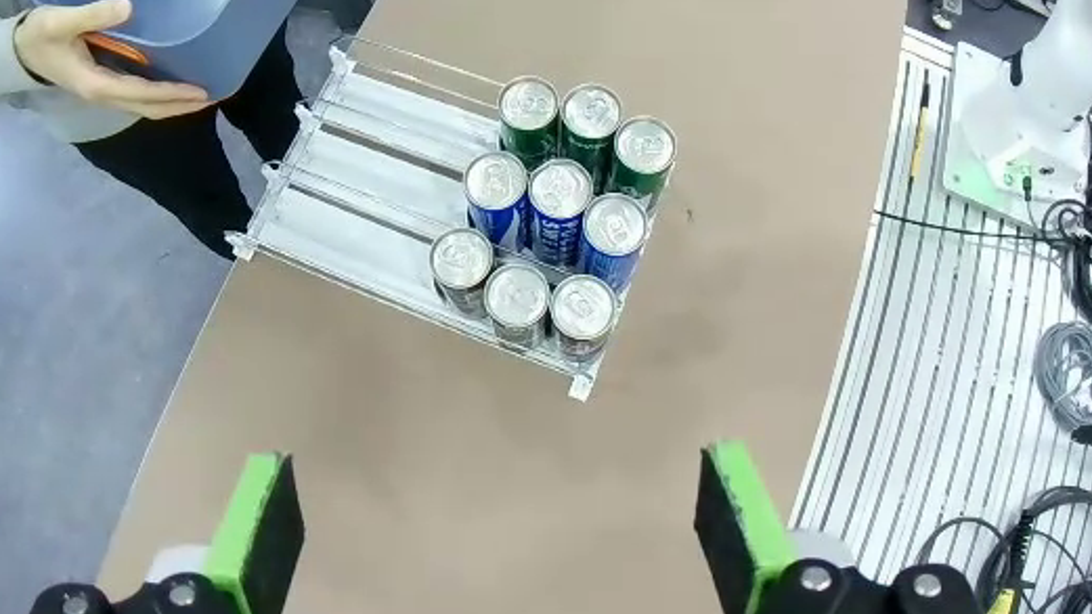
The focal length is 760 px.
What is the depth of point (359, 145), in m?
0.773
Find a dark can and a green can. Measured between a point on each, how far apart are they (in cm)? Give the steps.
Dark can: pixel (560, 185), depth: about 59.6 cm
Green can: pixel (527, 105), depth: about 62.4 cm
Difference across the image: about 7.3 cm
Depth difference = 62.4 - 59.6 = 2.8 cm
Straight-line distance = sqrt(difference across the image^2 + depth difference^2) = sqrt(7.3^2 + 2.8^2) = 7.8 cm
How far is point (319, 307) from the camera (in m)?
0.720
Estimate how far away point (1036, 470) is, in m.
0.741
